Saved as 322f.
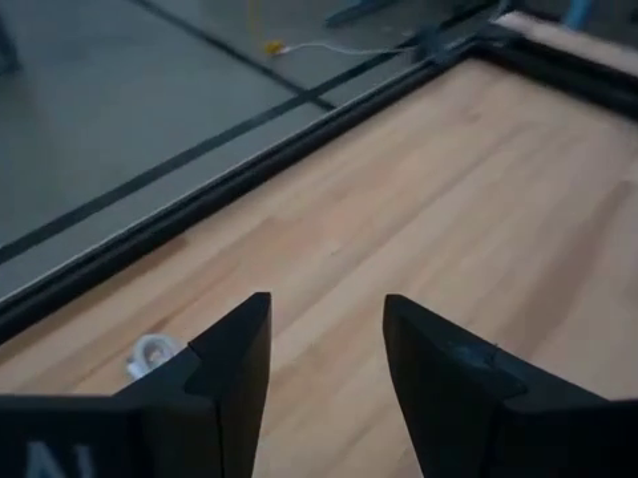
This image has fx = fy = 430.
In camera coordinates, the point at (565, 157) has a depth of 48.3cm.
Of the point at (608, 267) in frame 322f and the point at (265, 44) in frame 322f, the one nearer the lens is the point at (608, 267) in frame 322f.
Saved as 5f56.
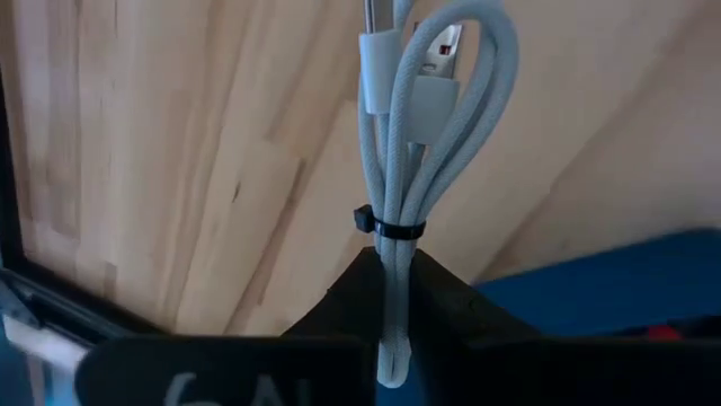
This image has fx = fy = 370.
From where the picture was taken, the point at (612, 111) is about 18.8cm away.
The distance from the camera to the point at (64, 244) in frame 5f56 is 34.5cm.
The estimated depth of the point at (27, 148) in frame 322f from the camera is 170.6cm.
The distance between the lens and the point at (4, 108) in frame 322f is 187.4cm.
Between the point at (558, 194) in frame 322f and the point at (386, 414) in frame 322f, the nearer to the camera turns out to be the point at (386, 414) in frame 322f.
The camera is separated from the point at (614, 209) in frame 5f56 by 21.2cm.
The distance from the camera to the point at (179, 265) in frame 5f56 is 32.2cm.
